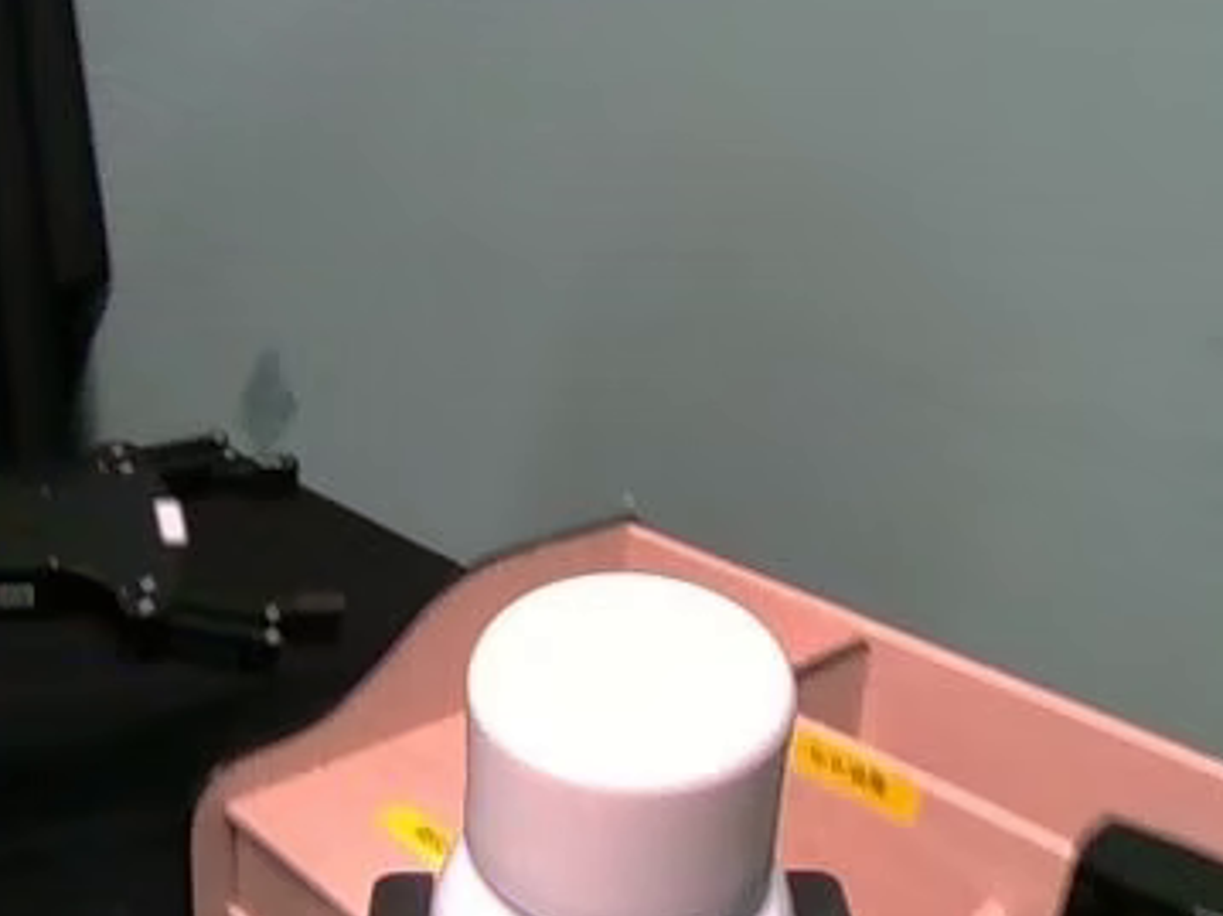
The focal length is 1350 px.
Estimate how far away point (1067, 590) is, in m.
0.537
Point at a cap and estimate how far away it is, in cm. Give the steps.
Position in the image: (631, 696)
Edge pixels: (467, 738), (781, 777)
Size in pixels = √((781 − 467)² + (777 − 738)²) = 316 px
Actual size ≈ 3.1 cm
Distance = focal length × actual size / size in pixels = 1350 × 3.1 / 316 = 13.2 cm
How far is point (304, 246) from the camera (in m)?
0.872
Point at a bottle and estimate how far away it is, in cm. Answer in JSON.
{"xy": [608, 907], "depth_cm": 12.8}
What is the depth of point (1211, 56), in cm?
45.9
